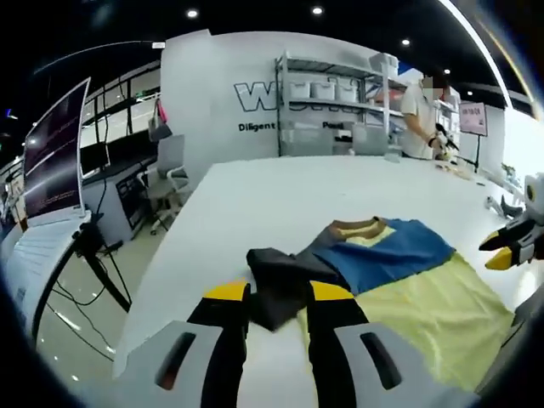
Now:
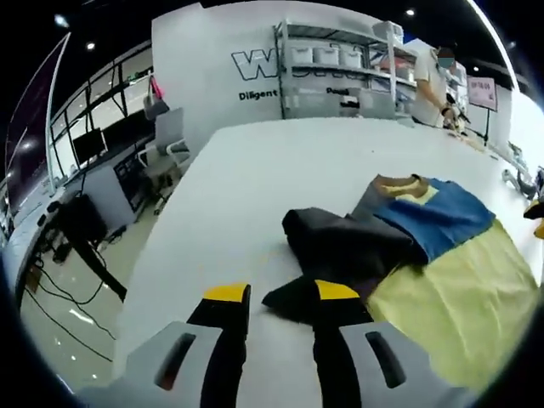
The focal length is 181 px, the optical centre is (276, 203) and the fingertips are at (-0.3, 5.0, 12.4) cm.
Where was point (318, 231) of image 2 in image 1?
[268, 265]
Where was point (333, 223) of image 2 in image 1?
[277, 259]
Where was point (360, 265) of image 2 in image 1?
[298, 292]
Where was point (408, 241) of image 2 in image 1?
[334, 277]
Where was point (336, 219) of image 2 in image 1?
[281, 257]
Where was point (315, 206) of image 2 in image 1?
[273, 246]
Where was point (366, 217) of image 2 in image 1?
[307, 256]
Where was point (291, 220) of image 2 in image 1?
[252, 255]
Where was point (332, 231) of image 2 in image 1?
[278, 265]
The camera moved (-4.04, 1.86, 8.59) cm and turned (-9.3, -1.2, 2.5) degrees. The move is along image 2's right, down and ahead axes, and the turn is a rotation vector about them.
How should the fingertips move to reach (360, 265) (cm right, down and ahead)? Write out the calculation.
Same point in image 1: (298, 292)
Lens distortion: too large to triangulate
Estimated depth ~ 13.4 cm
Right of the camera ~ 7.1 cm
Down from the camera ~ 5.2 cm
Offset = (right, down, depth) - fingertips = (7.1, 5.2, 13.4) - (-0.3, 5.0, 12.4) = (7.4, 0.2, 1.0) cm
Between the fingers? no
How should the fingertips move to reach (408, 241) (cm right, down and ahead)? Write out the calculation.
Same point in image 1: (334, 277)
Lens distortion: too large to triangulate
Estimated depth ~ 12.9 cm
Right of the camera ~ 11.9 cm
Down from the camera ~ 3.5 cm
Offset = (right, down, depth) - fingertips = (11.9, 3.5, 12.9) - (-0.3, 5.0, 12.4) = (12.2, -1.5, 0.5) cm
Between the fingers? no
